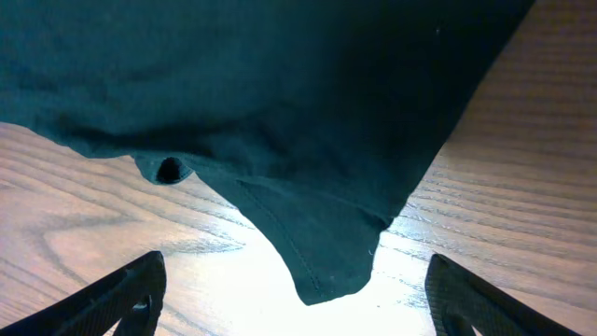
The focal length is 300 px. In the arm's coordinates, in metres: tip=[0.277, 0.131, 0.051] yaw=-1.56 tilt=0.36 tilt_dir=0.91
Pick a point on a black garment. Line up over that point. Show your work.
Black garment: at (293, 97)
Going straight down, the gripper lands at: (325, 222)
Gap right in the picture ≈ -0.020 m
Gap up in the picture ≈ 0.056 m
Picture right, in the arm's axes = (cos(yaw), sin(yaw)) = (cos(-1.56), sin(-1.56)) = (0.011, -1.000)
Picture up, in the arm's axes = (-sin(yaw), cos(yaw)) = (1.000, 0.011)
Move = gap right * picture right + gap up * picture up = -0.020 * (0.011, -1.000) + 0.056 * (1.000, 0.011) = (0.056, 0.021) m
Goal = tip + move = (0.277, 0.131) + (0.056, 0.021) = (0.333, 0.152) m
Distance to move = sqrt(0.056^2 + 0.021^2) = 0.060 m
Lined up before the move (within 0.02 m)? 0.060 >= 0.02, so no
